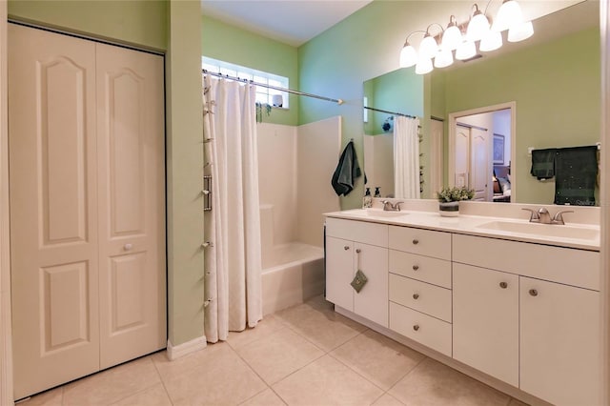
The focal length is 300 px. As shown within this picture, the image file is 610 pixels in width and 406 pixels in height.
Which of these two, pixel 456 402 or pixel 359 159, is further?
pixel 359 159

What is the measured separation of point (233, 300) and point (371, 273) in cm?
107

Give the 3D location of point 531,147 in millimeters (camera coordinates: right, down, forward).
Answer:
(1421, -350, 1886)

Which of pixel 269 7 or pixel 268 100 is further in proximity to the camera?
pixel 268 100

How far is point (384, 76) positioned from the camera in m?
2.70

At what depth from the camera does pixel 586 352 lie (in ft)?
4.30

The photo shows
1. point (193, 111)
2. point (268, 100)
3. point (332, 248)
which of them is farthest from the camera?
point (268, 100)

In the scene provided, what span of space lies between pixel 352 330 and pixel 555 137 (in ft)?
6.09

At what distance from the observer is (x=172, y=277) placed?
1965mm

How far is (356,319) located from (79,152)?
7.33 ft

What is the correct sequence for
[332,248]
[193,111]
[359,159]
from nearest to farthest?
[193,111] < [332,248] < [359,159]

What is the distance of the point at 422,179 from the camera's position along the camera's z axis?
2475 mm

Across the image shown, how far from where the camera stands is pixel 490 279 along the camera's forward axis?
1.58 meters

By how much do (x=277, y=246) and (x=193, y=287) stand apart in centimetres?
171

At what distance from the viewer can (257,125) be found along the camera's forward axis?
137 inches

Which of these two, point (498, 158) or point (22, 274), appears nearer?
point (22, 274)

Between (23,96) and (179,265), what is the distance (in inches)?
48.6

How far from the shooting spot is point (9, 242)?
149cm

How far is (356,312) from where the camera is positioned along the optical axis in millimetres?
2301

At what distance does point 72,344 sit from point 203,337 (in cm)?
74

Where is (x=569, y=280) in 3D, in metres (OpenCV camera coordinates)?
(1.18, 0.35, 1.34)

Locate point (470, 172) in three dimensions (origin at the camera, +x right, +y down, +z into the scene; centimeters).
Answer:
(122, -23, 221)

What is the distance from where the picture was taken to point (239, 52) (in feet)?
10.6
